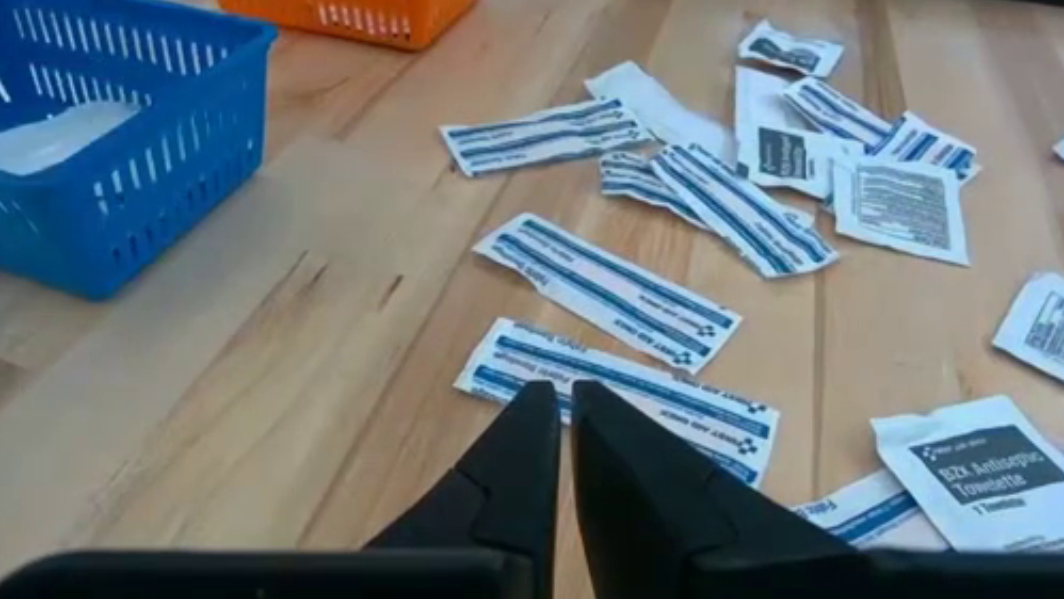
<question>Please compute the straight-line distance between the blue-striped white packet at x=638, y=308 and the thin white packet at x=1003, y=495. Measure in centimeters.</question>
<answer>About 11.1 cm</answer>
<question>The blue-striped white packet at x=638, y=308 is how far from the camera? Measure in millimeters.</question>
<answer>About 230 mm</answer>
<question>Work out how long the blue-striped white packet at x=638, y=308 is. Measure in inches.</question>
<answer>About 3.5 in</answer>
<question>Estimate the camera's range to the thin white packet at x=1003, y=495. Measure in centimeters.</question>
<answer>About 17.5 cm</answer>
